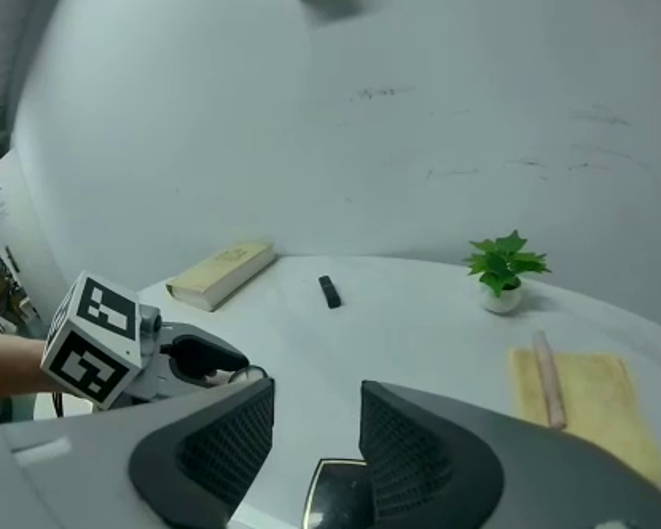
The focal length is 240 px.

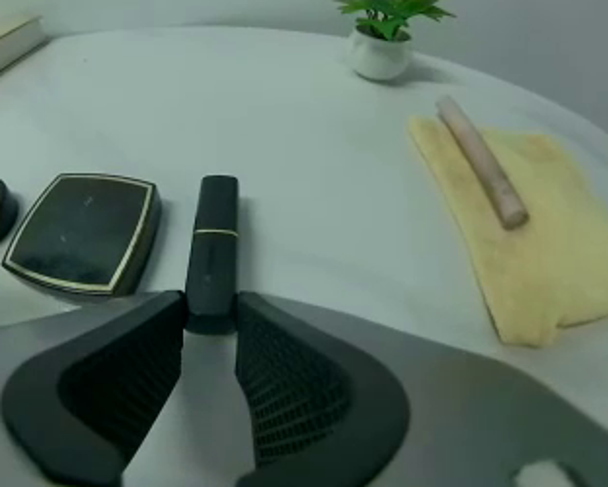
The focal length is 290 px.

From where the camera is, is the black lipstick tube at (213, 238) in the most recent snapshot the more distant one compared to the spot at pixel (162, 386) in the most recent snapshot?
yes

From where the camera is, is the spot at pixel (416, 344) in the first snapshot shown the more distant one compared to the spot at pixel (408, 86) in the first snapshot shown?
no

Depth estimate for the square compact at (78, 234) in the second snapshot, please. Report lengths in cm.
10.9

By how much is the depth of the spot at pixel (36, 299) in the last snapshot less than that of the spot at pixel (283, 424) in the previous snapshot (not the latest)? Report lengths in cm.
10.7

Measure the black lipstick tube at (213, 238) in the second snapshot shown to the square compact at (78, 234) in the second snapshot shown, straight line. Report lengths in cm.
6.3

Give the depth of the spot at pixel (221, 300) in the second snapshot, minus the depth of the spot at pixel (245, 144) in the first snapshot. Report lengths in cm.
-36.3

